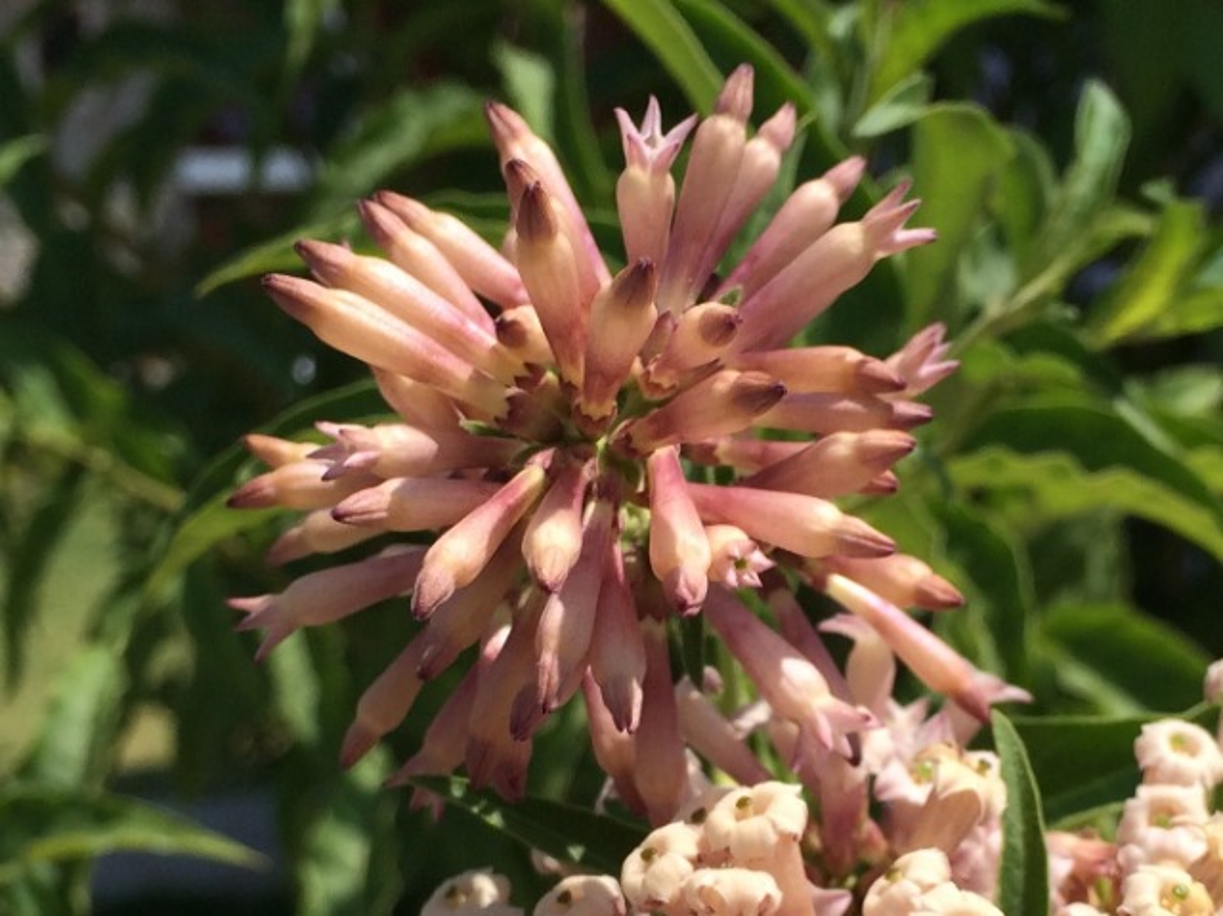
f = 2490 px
* **the narrow green leaf at pixel <547, 825> observed depth:** 23.4 cm
* **the green leaf at pixel <222, 477> distance from lens:** 29.5 cm
* **depth to the spot at <457, 282>:** 23.7 cm
* **the spot at <558, 544> camera distance:** 21.6 cm
